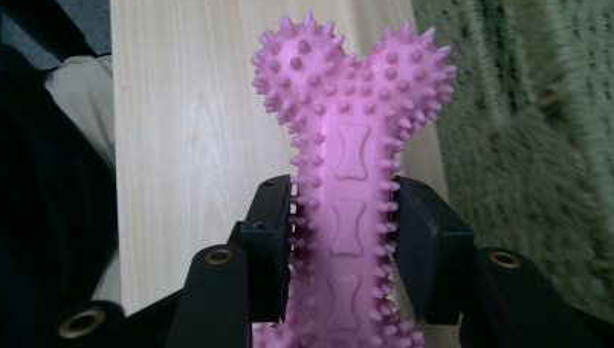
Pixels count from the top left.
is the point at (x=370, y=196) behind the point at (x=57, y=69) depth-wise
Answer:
No
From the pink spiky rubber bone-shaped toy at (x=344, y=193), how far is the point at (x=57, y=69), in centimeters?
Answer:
41.7 cm
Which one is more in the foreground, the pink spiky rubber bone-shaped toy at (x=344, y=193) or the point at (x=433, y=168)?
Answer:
The pink spiky rubber bone-shaped toy at (x=344, y=193)
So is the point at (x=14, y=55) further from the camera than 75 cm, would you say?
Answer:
Yes
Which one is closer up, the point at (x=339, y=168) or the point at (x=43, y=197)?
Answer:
The point at (x=339, y=168)
